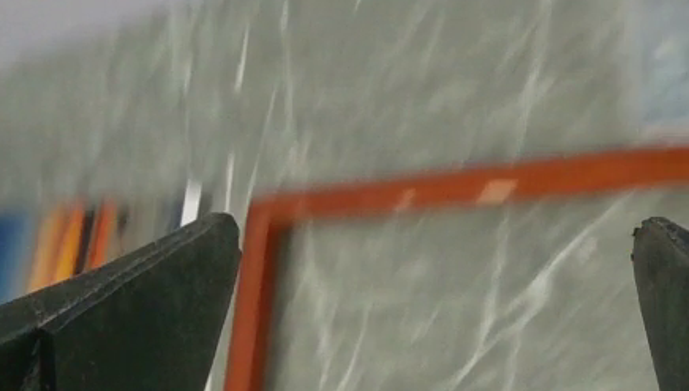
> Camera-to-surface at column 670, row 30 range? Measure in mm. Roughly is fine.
351 millimetres
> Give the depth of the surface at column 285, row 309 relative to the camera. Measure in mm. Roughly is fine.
457 millimetres
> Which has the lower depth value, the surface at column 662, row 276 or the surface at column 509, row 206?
the surface at column 662, row 276
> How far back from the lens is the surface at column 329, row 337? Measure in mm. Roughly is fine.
432 millimetres
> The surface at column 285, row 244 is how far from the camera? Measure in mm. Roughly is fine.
472 millimetres
